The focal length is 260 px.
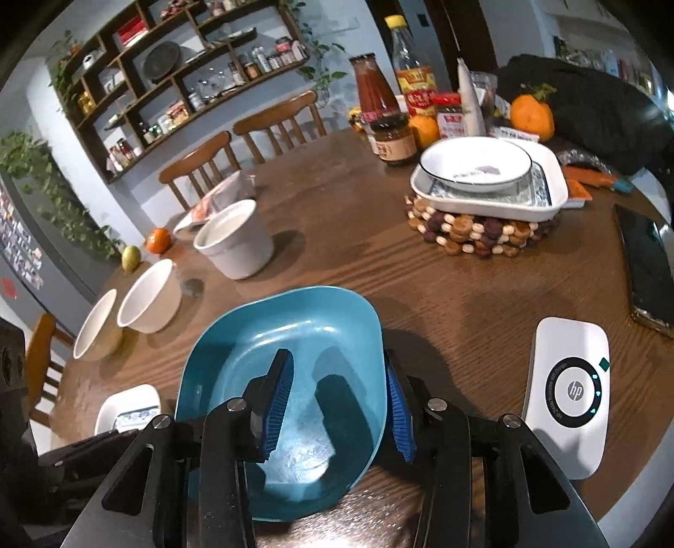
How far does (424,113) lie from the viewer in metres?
0.35

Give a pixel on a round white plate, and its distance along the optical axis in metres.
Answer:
(476, 162), 0.219 metres

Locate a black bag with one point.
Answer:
(598, 114)

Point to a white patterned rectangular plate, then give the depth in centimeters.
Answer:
[127, 409], 19.8 centimeters

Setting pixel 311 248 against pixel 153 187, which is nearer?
pixel 311 248

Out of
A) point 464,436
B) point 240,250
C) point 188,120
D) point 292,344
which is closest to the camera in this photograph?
point 464,436

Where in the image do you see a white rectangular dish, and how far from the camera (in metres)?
(544, 211), 0.140 metres

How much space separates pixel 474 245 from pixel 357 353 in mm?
139

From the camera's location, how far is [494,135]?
11.29 inches

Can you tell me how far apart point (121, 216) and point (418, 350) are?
165.8 cm

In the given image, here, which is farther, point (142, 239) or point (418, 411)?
point (142, 239)

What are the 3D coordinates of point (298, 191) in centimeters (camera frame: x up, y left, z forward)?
(16.1, 6.1, 40.8)

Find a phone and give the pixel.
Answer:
[649, 270]

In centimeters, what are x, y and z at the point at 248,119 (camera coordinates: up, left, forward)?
(80.3, 41.3, 100.5)

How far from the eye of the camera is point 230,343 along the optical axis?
16.7cm

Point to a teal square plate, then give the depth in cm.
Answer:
(295, 337), 16.0 cm

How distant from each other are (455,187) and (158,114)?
1.55 m

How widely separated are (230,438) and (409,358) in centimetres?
12.8

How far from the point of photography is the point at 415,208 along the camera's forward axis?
0.760ft

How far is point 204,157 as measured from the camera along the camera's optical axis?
104.2 centimetres

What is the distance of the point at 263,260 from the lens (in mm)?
281

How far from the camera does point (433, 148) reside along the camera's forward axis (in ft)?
0.76

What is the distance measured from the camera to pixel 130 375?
0.25 metres
